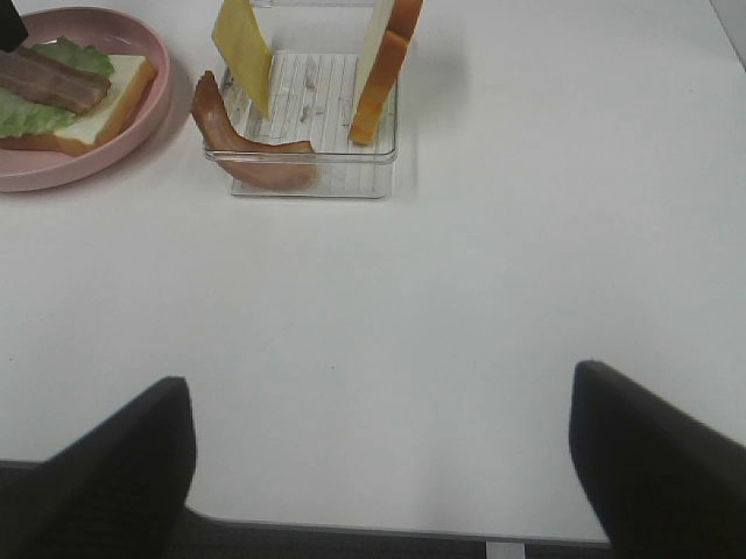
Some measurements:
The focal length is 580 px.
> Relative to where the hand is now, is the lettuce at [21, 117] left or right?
left
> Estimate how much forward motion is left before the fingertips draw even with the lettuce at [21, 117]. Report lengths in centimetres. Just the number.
35.4
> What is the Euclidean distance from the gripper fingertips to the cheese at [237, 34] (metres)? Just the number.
0.405
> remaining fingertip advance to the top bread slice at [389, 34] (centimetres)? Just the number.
30.6
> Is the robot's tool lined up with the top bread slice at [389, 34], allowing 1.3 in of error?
no
